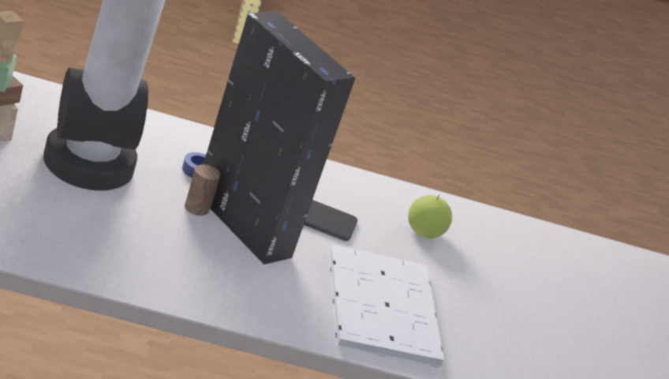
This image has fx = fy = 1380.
Q: distance between the book at column 384, row 306 and the block at column 10, row 25? (Unit: feet) Answer in JSON.

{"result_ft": 2.2}

What's the range from the camera to the box at column 274, row 133? (Unit: feet) Answer in JSON.

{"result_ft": 6.4}

Guess the length of the box at column 274, row 133. (Unit: feet) Answer in JSON.

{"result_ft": 1.1}

